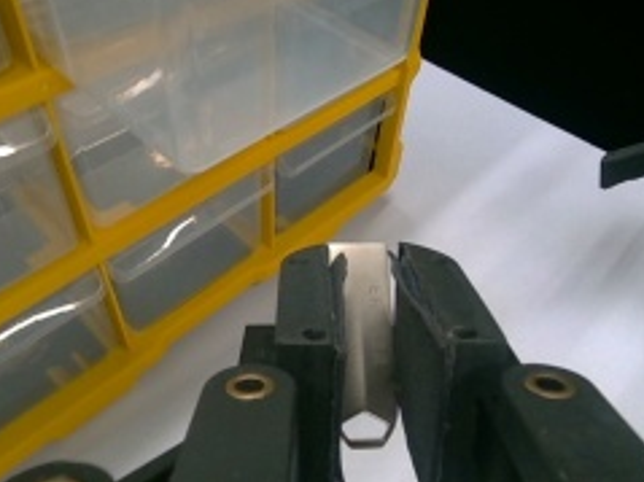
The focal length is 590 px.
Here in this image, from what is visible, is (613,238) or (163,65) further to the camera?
(613,238)

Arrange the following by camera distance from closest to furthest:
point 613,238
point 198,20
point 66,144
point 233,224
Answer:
1. point 198,20
2. point 66,144
3. point 233,224
4. point 613,238

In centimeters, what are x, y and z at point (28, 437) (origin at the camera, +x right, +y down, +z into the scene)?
(-16.0, 10.7, 30.7)

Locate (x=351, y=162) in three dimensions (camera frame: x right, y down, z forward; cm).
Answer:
(2.2, -5.9, 44.7)

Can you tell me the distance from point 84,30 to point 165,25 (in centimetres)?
4.8

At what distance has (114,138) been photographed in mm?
260

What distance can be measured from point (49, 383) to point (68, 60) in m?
0.199

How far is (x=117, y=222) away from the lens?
288mm

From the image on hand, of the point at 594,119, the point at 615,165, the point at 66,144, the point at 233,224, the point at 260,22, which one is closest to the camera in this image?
the point at 260,22

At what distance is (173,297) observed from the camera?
365 mm

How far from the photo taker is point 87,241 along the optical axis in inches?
10.91

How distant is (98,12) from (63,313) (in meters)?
0.163

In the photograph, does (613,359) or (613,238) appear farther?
(613,238)

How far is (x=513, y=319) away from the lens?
41.8 cm

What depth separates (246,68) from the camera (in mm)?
177

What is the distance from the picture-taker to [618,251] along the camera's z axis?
472mm

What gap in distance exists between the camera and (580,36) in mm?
967

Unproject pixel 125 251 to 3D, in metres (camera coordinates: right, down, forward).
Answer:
(-0.101, 0.006, 0.294)

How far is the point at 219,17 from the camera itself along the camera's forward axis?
0.156 meters

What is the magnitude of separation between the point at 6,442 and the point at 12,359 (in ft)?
0.174

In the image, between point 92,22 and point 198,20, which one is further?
point 92,22

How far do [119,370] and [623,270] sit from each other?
1.233 feet

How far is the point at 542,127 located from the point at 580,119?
0.527 meters
